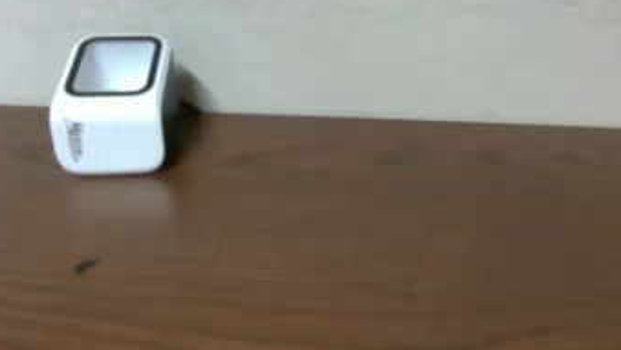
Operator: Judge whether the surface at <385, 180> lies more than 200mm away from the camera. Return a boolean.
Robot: true
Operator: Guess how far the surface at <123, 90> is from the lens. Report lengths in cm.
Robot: That's 53.1cm.
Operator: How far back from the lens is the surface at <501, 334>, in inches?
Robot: Roughly 13.1in from the viewpoint.
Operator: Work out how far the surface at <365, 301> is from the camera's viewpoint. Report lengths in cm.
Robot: About 36.3cm from the camera.
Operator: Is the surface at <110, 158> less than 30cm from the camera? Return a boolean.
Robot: false
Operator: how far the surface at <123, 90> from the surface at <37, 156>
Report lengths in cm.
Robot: Estimated: 10.3cm.
